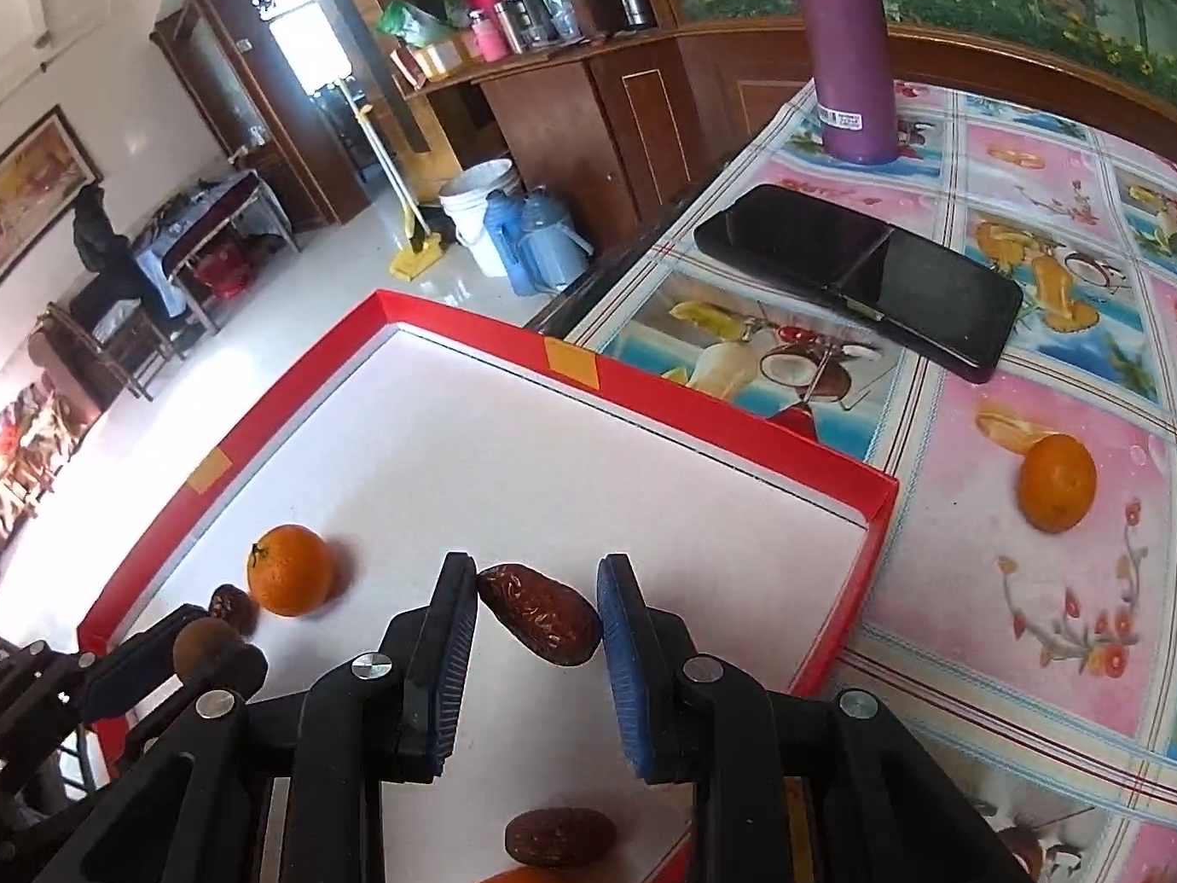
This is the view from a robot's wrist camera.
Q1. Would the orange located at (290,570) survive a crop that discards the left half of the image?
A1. no

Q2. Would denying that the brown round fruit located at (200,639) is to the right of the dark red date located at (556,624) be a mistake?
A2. no

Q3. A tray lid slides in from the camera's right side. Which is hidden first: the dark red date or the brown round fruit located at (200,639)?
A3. the dark red date

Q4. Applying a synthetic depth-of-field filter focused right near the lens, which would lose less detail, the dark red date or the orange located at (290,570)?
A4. the dark red date

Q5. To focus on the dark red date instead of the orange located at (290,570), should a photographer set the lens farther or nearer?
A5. nearer

